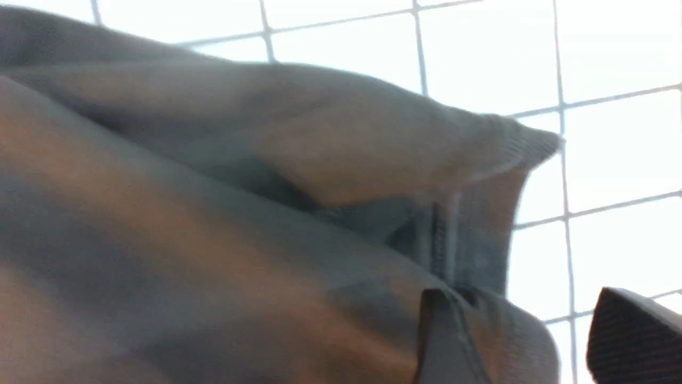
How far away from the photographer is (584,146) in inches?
7.63

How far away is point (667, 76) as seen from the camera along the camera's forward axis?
0.637 feet

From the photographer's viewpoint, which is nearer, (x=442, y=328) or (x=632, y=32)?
(x=442, y=328)

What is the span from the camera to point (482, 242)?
0.192 m

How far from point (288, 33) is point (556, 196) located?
0.401 feet

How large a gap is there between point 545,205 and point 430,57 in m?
0.075

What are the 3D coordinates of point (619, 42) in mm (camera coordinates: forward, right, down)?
(189, 105, -62)

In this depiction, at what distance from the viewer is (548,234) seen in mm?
198

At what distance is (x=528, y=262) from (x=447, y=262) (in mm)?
37

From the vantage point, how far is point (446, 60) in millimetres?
183

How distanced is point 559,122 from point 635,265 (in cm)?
7.0

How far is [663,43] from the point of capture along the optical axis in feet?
0.630

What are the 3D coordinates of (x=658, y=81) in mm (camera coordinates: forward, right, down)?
(194, 123, -48)

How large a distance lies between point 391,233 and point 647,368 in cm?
10.5

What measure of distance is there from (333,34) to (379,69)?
0.021 metres

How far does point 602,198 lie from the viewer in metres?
0.198

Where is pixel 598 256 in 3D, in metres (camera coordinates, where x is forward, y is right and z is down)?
(0.202, 0.103, 0.023)

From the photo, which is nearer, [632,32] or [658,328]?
[658,328]

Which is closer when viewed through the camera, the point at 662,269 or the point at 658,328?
the point at 658,328

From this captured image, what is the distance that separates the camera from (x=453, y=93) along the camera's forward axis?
0.184 metres

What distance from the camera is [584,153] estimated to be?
0.194 meters
